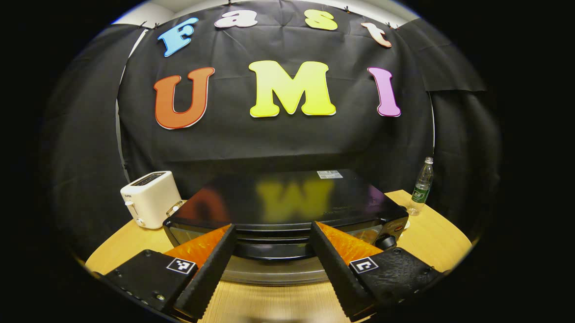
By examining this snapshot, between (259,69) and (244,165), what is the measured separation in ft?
1.359

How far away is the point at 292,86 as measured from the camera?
50.9 cm

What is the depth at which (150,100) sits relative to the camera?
42.5 centimetres

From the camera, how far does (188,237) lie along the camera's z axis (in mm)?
137

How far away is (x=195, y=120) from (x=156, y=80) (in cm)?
34.3

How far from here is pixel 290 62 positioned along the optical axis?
19.42 inches

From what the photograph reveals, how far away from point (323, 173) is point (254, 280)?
0.815 feet

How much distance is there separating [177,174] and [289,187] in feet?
1.668

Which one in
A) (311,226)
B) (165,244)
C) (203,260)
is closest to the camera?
(203,260)

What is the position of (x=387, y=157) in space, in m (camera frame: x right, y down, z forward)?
(0.459, -0.021, 0.609)

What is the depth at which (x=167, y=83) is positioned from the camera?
0.425 m

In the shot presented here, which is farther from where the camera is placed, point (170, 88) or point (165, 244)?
point (170, 88)

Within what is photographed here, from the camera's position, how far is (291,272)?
0.144m

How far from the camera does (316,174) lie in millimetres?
305

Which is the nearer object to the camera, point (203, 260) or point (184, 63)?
point (203, 260)

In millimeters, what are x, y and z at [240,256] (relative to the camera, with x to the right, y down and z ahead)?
(-45, 107, 123)

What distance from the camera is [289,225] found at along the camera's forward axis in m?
0.149

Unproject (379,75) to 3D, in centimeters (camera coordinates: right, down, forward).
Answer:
(42.8, -43.7, 51.3)

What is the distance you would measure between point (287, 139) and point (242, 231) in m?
0.435

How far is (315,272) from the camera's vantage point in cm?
14.6

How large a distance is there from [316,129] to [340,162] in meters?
0.172

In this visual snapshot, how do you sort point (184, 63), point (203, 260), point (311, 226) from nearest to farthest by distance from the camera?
point (203, 260)
point (311, 226)
point (184, 63)

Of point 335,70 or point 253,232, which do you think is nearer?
point 253,232
